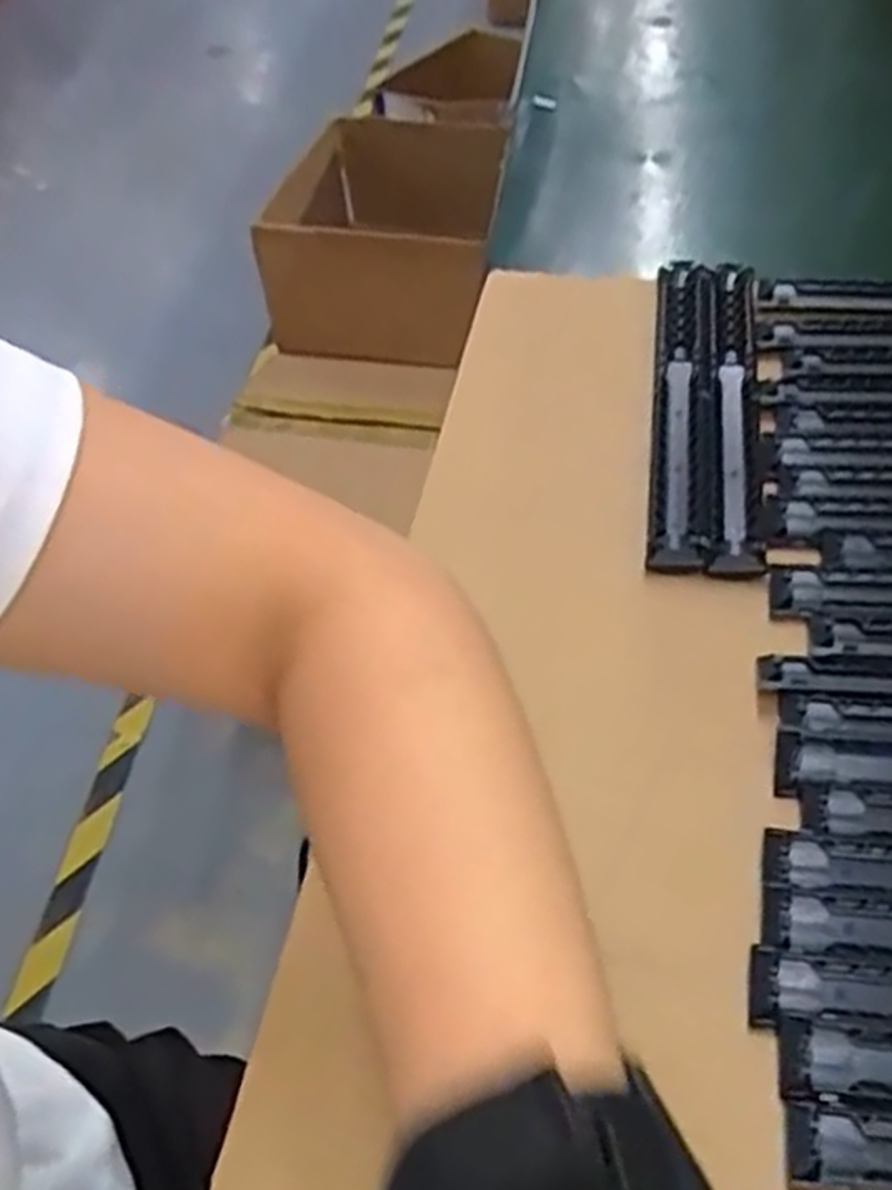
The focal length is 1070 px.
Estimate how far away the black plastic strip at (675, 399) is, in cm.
52.1
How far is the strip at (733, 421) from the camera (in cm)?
51.9
